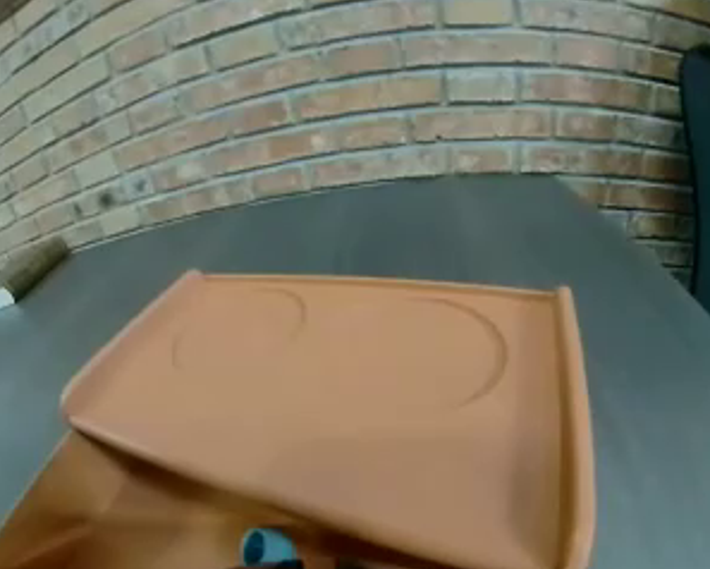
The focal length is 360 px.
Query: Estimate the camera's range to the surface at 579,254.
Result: The depth is 14.4 inches.
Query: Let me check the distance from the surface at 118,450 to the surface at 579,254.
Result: They're about 17.6 inches apart.
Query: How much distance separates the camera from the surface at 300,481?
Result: Its depth is about 4.4 inches.
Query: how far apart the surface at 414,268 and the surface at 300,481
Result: I get 11.3 inches.
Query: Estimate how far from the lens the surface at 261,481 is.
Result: Somewhere near 4.4 inches.
